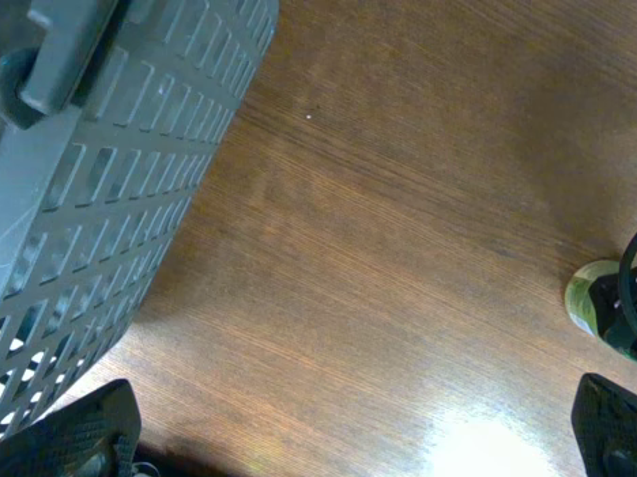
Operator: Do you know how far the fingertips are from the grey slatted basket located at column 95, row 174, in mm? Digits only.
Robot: 152
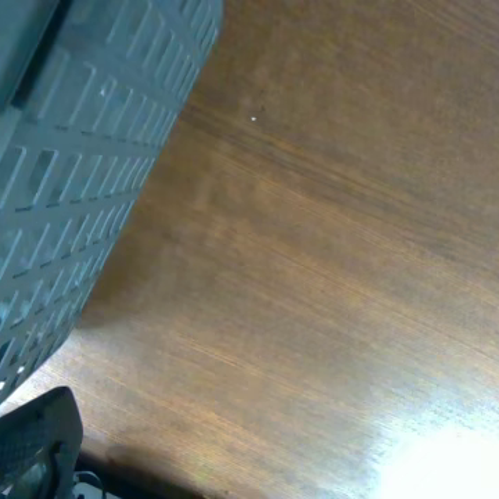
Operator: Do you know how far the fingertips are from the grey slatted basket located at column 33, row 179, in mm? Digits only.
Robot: 153
